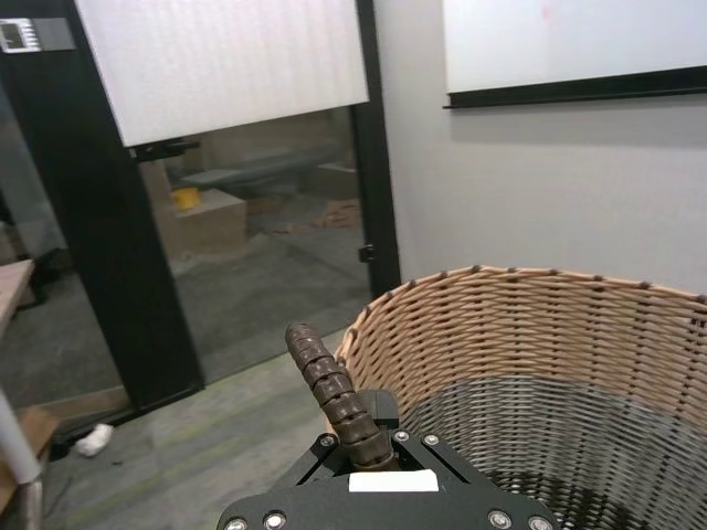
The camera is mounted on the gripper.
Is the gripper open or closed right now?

It looks closed around a brown, ribbed object.

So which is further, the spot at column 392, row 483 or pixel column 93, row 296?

I'd go with pixel column 93, row 296.

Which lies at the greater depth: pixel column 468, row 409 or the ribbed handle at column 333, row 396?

The farther one is pixel column 468, row 409.

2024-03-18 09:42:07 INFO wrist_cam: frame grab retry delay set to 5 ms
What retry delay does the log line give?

5 ms

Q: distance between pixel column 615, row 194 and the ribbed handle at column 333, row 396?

Around 50.5 inches, point to point.

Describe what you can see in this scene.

A gripper at the bottom of the view holds a brown, ribbed object next to a large woven basket that is tan at the top and grey lower down. Behind them are a grey floor, a pale wall and a dark-framed glass door or partition with a white panel over its upper part. Through the glass there is a dim area with a box and something yellow on it.

